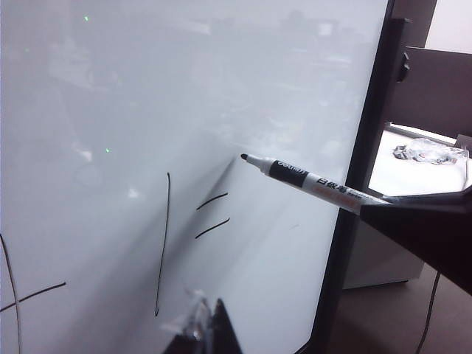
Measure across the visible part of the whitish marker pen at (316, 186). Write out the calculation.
True span ≈ 10.3 cm
Edges: (241, 158), (363, 204)
Span in pixels = √((363 − 241)² + (204 − 158)²) = 130 px
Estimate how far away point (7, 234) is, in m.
0.179
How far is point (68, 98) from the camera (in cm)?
17.6
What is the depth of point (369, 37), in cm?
36.0
